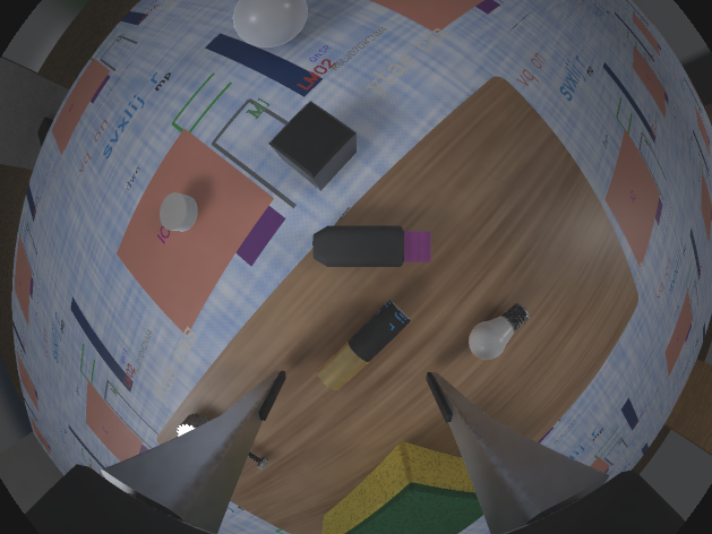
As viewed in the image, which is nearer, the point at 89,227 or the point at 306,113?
the point at 306,113

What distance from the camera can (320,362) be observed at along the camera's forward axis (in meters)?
0.126

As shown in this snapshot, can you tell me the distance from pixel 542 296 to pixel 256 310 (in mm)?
161

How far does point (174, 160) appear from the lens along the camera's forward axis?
0.386 feet

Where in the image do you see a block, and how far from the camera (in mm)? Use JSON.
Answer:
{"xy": [315, 144], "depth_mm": 93}

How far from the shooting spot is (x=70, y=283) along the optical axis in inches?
4.88

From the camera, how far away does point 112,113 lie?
0.371 ft

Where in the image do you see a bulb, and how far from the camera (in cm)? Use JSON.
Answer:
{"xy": [497, 333], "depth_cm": 10.7}

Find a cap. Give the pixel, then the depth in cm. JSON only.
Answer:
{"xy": [178, 212], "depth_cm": 10.9}

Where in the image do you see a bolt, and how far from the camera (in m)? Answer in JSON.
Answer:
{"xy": [260, 462], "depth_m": 0.126}

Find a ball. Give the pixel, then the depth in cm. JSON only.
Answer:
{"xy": [269, 19], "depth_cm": 8.1}

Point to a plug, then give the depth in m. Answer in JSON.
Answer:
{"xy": [370, 246], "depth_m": 0.105}

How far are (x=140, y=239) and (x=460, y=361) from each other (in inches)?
8.00

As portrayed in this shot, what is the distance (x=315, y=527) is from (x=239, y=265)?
230mm

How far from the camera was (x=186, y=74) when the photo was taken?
0.113 m

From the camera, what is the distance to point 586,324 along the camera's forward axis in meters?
0.125

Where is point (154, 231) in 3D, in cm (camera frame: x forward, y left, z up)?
(12.1, 12.1, 2.2)

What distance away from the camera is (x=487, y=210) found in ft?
0.393

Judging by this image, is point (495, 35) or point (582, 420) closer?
point (495, 35)

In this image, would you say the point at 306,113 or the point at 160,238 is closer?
the point at 306,113

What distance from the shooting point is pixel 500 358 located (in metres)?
0.126

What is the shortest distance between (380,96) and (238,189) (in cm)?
8.9

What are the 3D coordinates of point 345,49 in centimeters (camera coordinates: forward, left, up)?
(11.3, 0.6, 12.7)
